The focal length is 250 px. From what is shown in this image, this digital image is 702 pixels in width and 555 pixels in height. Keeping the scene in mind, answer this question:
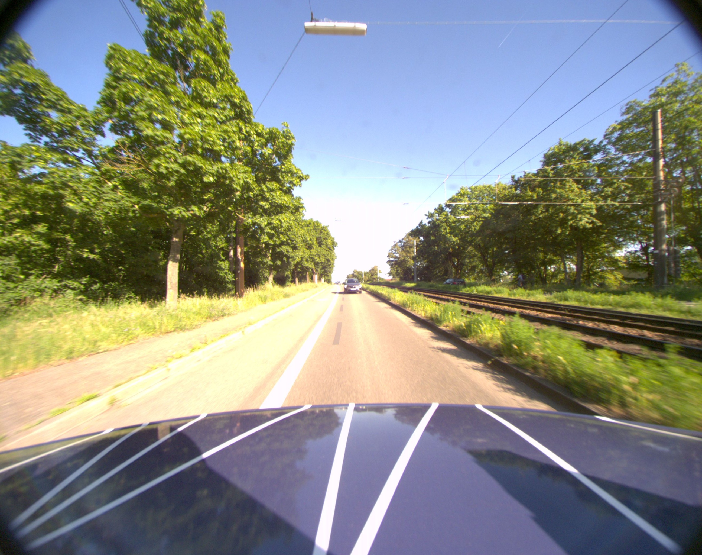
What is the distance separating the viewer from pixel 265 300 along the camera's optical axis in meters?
15.3

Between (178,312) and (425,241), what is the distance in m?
39.1

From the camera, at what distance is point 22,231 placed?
9175mm

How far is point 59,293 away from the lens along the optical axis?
9724 mm

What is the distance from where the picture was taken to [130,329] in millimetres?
6126

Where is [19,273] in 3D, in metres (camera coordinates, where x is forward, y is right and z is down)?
(9.10, -12.27, -0.26)

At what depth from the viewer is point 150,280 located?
13360 millimetres

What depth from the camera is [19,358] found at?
13.9 ft

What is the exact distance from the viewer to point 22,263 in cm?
877

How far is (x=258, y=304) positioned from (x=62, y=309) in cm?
744

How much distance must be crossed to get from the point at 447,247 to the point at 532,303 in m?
27.5

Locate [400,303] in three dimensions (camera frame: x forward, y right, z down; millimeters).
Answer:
(12065, 2377, 1121)

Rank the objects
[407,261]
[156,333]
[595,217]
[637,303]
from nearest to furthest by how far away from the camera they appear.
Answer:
[156,333] → [637,303] → [595,217] → [407,261]

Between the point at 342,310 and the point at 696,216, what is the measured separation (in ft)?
79.6

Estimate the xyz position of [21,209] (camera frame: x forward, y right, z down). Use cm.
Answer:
(903, -1213, -257)

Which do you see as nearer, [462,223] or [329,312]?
[329,312]

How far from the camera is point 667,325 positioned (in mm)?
7161

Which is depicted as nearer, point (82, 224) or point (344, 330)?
point (344, 330)

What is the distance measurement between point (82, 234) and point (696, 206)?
36.3 m

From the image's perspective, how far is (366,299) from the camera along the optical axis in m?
18.1

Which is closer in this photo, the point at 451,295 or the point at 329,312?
the point at 329,312

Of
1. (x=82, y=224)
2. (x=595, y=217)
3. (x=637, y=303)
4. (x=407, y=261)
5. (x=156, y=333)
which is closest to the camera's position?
(x=156, y=333)

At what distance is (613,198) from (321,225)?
36318 millimetres
